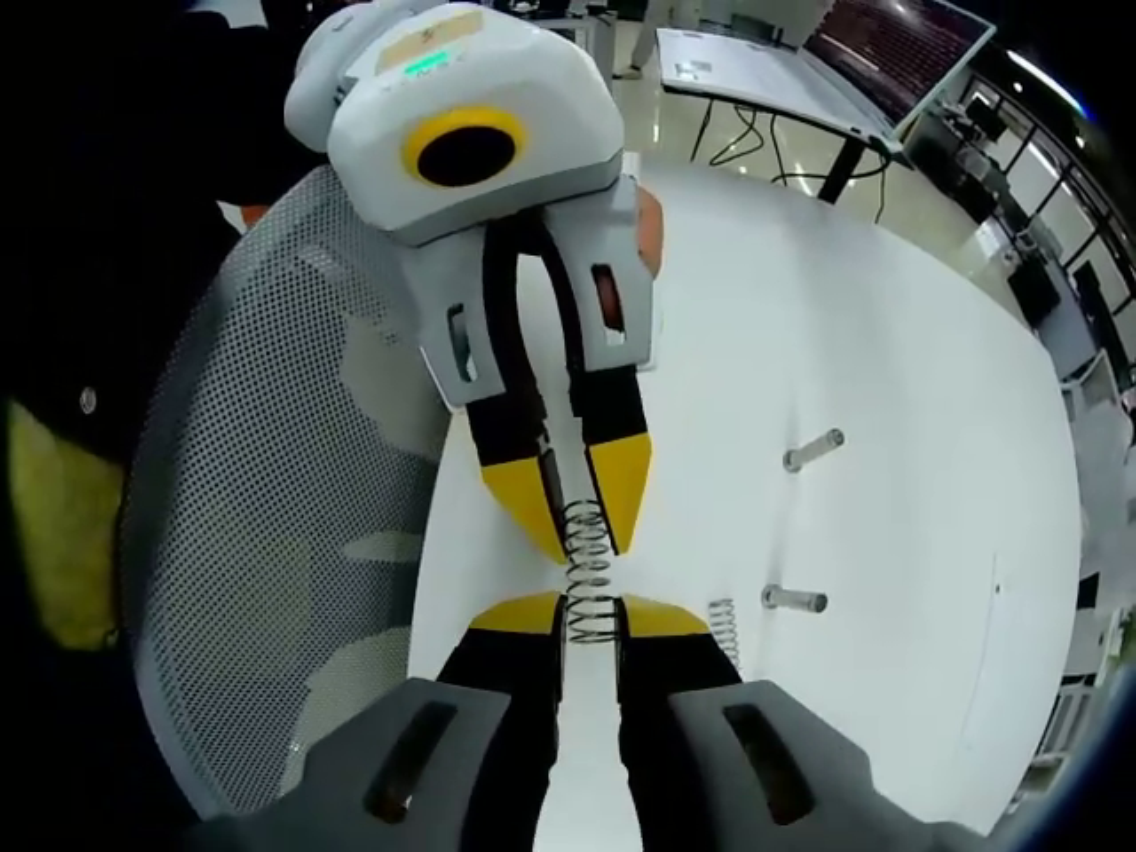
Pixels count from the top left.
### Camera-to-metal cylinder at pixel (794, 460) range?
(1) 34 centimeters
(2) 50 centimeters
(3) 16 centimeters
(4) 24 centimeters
4

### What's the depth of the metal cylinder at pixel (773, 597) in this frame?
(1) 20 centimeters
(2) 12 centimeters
1

